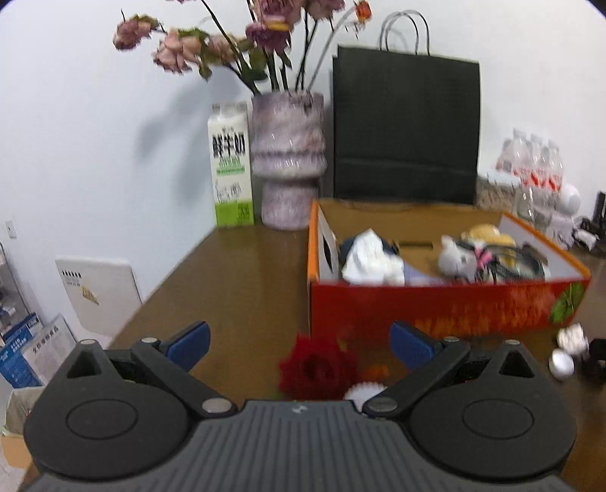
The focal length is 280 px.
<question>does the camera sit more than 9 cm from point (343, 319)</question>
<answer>Yes.</answer>
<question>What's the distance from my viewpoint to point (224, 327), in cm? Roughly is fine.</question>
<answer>27</answer>
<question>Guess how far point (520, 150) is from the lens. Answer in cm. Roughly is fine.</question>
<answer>43</answer>
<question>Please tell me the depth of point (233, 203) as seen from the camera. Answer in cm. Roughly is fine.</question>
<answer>51</answer>
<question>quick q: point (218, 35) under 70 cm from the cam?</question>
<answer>Yes.</answer>
